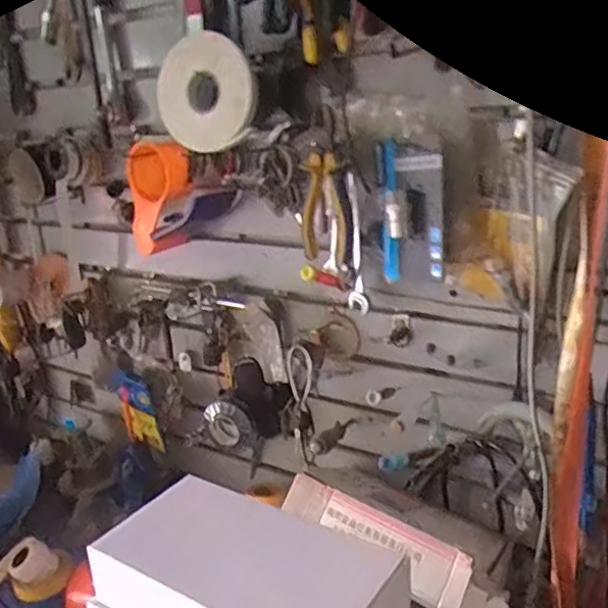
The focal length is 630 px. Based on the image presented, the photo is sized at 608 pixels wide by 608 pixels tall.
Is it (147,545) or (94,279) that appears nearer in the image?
(147,545)

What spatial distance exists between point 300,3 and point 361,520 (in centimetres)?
52.1

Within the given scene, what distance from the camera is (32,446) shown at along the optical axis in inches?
43.16

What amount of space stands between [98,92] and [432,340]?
1.766ft

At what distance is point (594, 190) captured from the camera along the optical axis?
473 millimetres

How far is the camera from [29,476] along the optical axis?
1.039 metres

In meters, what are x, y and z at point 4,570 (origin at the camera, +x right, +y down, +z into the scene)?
(-0.391, 0.349, 0.819)

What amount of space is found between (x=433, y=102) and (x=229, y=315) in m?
0.405

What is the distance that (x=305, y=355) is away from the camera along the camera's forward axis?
2.400ft

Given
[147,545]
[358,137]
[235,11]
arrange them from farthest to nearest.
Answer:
[235,11] → [358,137] → [147,545]

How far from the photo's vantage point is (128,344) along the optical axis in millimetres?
956

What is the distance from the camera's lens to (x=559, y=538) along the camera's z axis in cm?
56.9

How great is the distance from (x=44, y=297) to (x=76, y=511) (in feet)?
1.164

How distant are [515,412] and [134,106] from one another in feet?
1.966

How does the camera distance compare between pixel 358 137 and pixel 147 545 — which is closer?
pixel 147 545

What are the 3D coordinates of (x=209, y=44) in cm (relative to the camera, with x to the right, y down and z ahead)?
(-9.5, -26.3, 63.4)

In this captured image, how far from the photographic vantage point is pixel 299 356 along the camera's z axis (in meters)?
0.747

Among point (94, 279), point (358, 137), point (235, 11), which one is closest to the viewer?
point (358, 137)

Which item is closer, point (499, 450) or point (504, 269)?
point (504, 269)

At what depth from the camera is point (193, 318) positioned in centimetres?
83.1

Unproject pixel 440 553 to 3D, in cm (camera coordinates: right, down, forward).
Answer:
(13.4, 24.5, 61.5)

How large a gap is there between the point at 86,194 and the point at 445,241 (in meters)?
0.586

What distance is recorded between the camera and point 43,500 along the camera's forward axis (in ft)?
3.245
